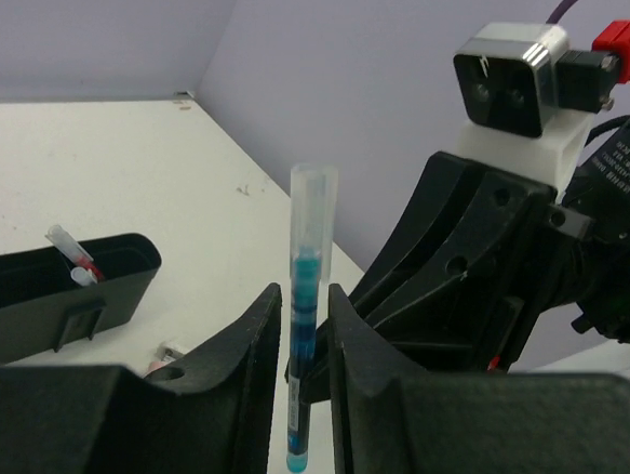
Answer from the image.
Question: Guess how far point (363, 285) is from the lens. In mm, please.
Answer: Somewhere near 185 millimeters.

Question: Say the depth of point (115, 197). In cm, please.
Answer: 59.2 centimeters.

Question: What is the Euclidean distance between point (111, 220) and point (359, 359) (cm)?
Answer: Roughly 55.5 centimeters in a straight line.

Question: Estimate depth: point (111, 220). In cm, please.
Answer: Close to 56.1 centimeters.

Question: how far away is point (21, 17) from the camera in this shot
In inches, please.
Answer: Roughly 22.7 inches from the viewpoint.

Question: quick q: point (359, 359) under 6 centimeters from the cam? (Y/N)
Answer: N

